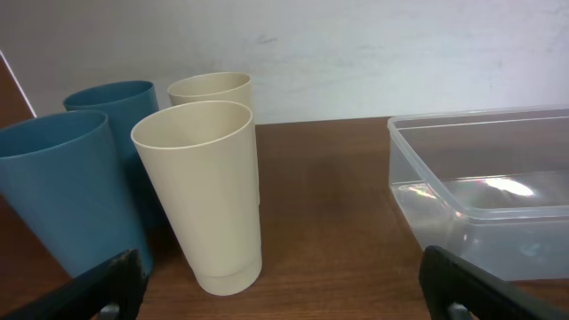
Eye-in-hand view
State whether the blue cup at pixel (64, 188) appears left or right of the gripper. left
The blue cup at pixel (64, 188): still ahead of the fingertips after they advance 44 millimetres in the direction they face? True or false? true
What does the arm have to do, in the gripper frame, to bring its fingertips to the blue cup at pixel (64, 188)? left by 162 millimetres, down by 38 millimetres, forward by 109 millimetres
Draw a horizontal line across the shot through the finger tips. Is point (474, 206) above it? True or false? true
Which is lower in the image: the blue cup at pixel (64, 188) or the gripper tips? the gripper tips
